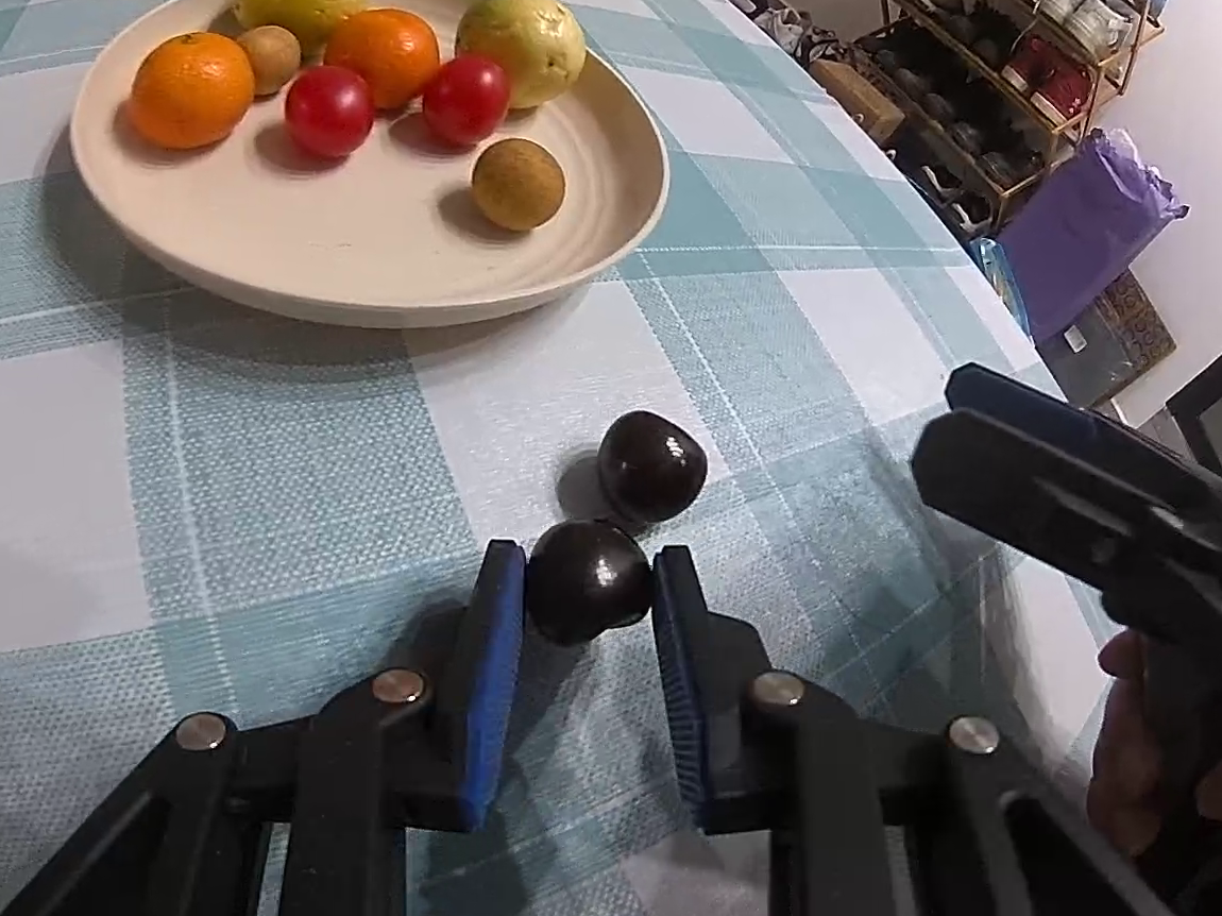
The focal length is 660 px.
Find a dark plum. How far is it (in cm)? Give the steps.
Position in the image: (591, 578)
Endpoints: (588, 521), (588, 639)
Size in pixels = 639 - 521 = 118 px
True size ≈ 2.3 cm
Distance = focal length · true size / size in pixels = 660 · 2.3 / 118 = 12.9 cm
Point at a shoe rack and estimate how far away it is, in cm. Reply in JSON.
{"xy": [1021, 7], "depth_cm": 110.6}
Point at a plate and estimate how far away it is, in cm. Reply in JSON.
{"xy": [378, 237], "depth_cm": 17.8}
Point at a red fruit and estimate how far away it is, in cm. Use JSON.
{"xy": [331, 107], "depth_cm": 17.0}
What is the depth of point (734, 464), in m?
0.185
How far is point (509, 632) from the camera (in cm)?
9.9
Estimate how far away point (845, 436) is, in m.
0.212
